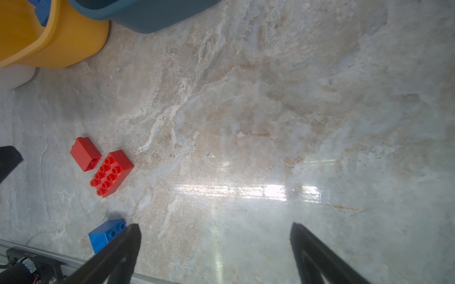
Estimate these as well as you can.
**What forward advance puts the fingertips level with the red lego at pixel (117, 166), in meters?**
About 0.119 meters.

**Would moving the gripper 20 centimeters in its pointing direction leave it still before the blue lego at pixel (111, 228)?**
No.

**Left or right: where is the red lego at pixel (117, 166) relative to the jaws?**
Left.

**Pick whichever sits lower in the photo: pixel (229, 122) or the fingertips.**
The fingertips.

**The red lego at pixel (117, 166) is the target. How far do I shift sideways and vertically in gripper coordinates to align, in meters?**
Left: 0.130 meters, down: 0.038 meters.

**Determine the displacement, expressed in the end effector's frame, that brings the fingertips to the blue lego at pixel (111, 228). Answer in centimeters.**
Left: 15.2 centimeters, down: 12.7 centimeters, forward: 9.7 centimeters.

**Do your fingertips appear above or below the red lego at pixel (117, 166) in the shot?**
Below.

